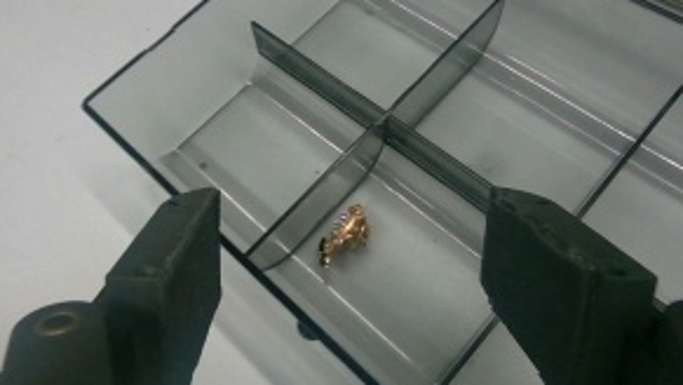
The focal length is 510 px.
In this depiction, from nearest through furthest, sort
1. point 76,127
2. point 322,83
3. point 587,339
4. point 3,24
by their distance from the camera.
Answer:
point 587,339 < point 322,83 < point 76,127 < point 3,24

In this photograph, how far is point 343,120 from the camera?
0.588ft

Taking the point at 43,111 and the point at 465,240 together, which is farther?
the point at 43,111

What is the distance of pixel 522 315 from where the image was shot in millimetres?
81

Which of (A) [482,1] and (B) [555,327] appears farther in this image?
(A) [482,1]

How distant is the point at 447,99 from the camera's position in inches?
7.05

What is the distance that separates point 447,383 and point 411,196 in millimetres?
56

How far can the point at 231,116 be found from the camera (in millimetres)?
184

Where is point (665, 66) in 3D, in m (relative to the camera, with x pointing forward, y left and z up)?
(0.175, -0.106, 0.041)

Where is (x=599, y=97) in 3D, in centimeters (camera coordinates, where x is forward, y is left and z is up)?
(17.4, -8.5, 3.1)

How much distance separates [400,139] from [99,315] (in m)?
0.111

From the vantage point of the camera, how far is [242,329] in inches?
6.01

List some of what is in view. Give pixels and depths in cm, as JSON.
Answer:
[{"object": "small gold trinket", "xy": [346, 233], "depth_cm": 15.5}]

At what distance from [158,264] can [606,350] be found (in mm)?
60

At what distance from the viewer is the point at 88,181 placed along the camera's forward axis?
179 mm

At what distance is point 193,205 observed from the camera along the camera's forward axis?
8.8cm

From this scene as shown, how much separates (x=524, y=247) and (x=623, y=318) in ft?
0.061

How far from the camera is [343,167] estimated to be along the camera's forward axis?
15.1 cm
